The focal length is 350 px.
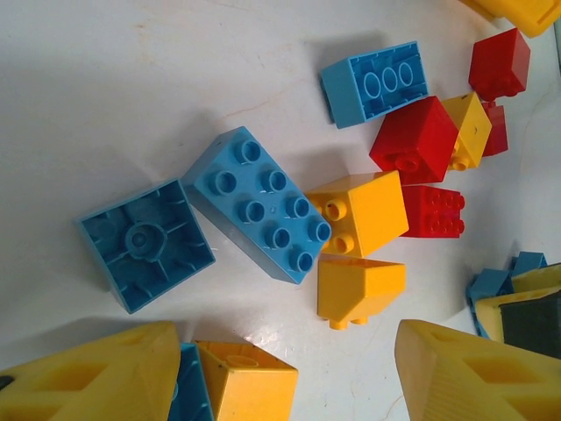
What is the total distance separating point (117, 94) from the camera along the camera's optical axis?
122 millimetres

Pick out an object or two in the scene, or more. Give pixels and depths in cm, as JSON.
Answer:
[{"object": "long blue block", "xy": [258, 203], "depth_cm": 13.0}]

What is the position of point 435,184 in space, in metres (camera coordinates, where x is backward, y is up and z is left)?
(-0.250, 0.018, -0.112)

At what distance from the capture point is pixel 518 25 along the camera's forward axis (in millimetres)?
284

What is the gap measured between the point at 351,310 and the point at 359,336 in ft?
0.156

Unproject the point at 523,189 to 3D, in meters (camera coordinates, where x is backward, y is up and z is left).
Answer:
(-0.355, 0.022, -0.252)

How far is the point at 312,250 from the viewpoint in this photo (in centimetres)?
15.2

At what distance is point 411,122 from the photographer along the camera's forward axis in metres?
0.194

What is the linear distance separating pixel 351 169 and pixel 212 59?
9.5 centimetres

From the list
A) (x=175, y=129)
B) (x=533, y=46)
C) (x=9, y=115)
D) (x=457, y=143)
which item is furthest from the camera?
(x=533, y=46)

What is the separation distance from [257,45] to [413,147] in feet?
0.311

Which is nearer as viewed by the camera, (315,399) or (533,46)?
(315,399)

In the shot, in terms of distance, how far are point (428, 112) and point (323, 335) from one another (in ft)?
0.438

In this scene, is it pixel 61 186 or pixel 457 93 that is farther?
pixel 457 93

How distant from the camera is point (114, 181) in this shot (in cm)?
12.1

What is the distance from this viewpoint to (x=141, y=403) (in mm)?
72

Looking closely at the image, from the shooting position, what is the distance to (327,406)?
184 mm

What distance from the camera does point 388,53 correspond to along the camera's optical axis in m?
0.183
